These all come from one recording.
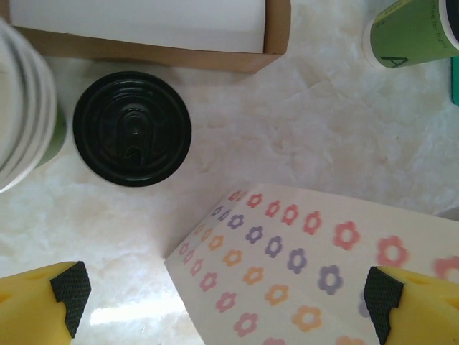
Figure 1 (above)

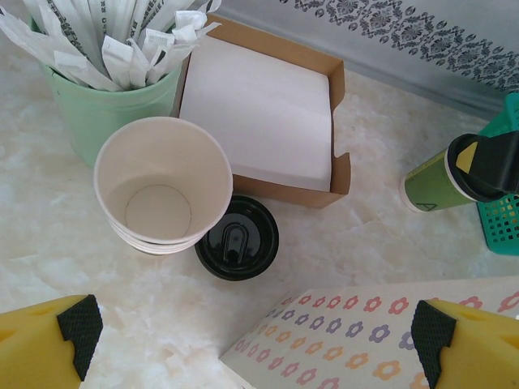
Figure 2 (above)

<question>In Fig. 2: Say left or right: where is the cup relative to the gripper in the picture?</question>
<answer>Right</answer>
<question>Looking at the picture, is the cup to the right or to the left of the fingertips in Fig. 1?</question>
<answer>Right</answer>
